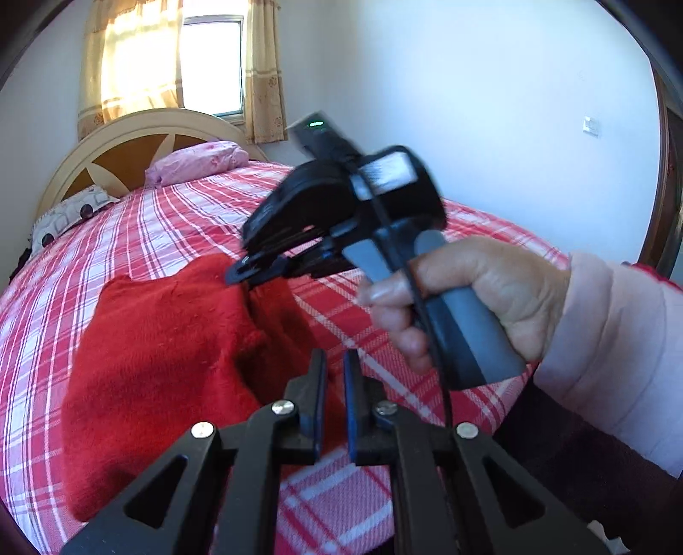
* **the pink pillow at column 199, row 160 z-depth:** 1129 millimeters
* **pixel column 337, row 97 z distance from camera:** 1657 millimeters
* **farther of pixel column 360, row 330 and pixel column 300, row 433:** pixel column 360, row 330
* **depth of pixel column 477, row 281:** 122 millimeters
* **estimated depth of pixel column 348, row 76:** 1472 millimeters
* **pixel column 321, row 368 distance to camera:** 102 millimeters
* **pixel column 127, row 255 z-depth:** 436 millimeters
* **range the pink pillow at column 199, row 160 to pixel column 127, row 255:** 962 millimeters
